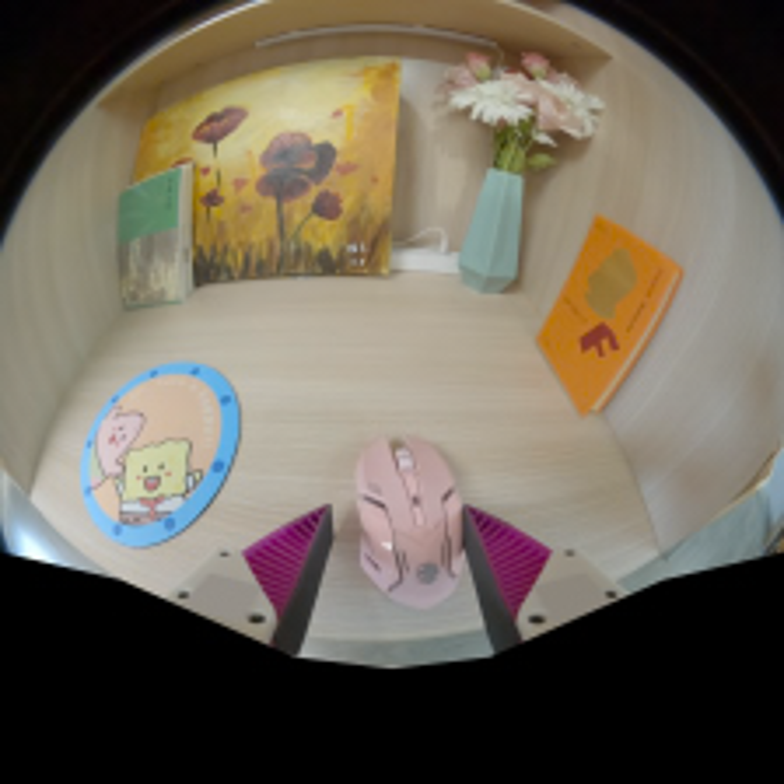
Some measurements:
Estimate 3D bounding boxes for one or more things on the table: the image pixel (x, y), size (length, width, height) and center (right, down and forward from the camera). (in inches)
pink computer mouse: [407, 495], [4.4, 2.3, 1.6], [0.4, 3.2, 7.0] in

